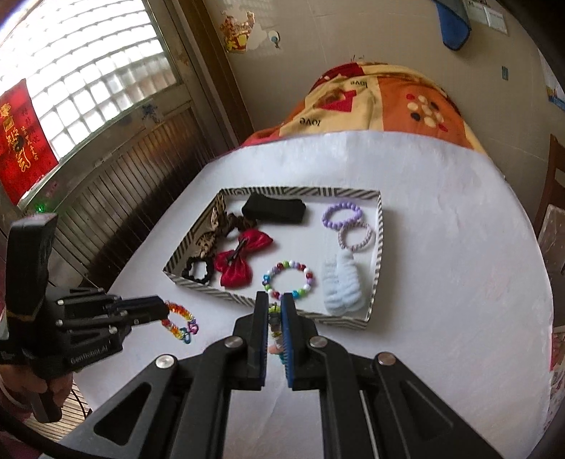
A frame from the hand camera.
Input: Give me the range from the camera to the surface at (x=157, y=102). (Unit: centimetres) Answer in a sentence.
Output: The surface at (x=157, y=102) appears at a camera distance of 51.7 cm.
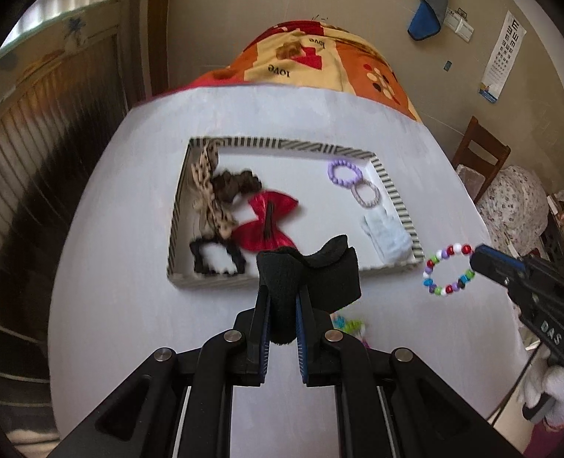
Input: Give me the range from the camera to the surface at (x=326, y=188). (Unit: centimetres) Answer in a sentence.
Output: The surface at (x=326, y=188) appears at a camera distance of 35.5 cm.
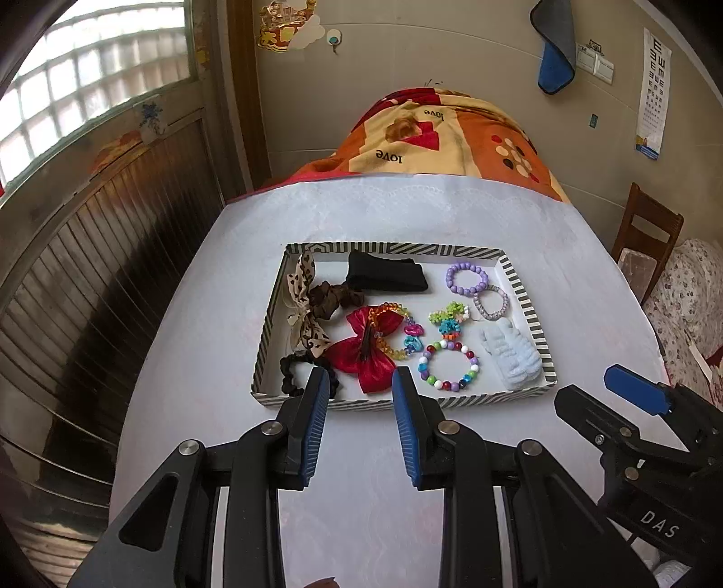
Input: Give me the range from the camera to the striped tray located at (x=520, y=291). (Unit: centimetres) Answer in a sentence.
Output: The striped tray located at (x=520, y=291) appears at a camera distance of 33.9 cm.
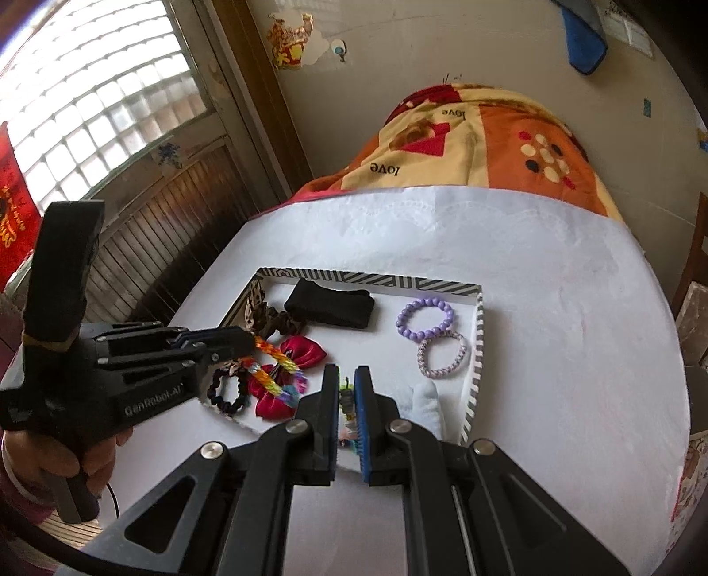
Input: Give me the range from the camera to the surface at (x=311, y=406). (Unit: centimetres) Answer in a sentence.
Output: The surface at (x=311, y=406) appears at a camera distance of 9.2 cm.
